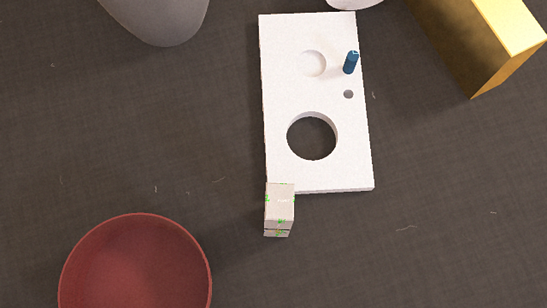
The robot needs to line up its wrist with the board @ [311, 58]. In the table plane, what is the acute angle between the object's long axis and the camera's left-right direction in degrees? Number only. 87
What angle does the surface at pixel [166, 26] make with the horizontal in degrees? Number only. 80
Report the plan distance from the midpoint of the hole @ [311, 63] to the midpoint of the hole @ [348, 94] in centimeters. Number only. 3.5
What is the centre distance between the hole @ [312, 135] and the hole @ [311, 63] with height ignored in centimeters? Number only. 5.4
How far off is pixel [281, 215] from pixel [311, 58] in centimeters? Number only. 14.3
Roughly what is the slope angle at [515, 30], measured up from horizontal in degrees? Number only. 0
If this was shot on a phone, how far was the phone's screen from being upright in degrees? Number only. 74
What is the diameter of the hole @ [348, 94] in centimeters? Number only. 0.7
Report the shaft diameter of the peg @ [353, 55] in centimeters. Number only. 0.8
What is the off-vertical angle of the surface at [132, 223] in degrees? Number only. 5
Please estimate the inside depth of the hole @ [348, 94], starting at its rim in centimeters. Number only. 1.0
